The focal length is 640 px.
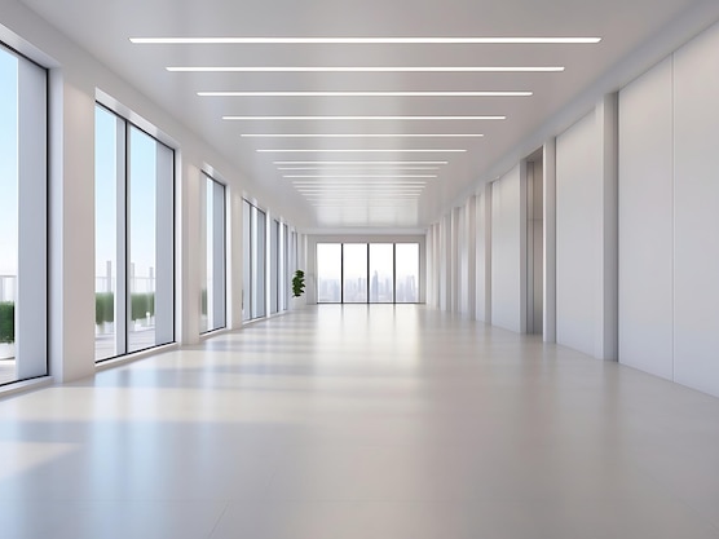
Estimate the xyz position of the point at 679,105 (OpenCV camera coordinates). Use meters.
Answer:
(4.78, -2.45, 9.49)

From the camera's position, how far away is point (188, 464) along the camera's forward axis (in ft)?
16.8

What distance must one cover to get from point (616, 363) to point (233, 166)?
13054mm

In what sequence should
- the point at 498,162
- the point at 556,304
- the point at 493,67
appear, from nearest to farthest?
1. the point at 493,67
2. the point at 556,304
3. the point at 498,162

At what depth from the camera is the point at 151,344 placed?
14938 millimetres

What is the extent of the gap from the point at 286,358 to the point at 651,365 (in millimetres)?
6647

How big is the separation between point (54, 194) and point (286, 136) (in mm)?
6987

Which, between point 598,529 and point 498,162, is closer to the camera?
point 598,529

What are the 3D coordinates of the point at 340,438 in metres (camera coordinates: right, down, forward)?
(-0.18, 1.59, 5.97)

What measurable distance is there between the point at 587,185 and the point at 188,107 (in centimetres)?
855

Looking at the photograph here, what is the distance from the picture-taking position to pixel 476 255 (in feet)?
82.6

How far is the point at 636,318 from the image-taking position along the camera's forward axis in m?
11.1

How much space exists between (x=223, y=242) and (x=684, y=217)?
48.1 feet

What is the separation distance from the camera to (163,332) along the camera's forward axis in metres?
15.3

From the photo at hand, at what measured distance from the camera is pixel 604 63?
1084 centimetres

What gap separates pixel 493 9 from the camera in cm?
854

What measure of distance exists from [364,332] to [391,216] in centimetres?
1699

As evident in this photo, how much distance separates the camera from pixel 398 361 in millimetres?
12086

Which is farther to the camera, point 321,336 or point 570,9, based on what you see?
point 321,336

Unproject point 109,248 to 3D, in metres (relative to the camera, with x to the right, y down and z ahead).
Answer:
(-4.80, -0.40, 12.20)

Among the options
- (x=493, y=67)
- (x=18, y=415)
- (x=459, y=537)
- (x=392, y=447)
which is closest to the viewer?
(x=459, y=537)

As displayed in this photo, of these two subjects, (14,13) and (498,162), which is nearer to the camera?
(14,13)

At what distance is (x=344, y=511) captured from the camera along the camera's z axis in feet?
13.3
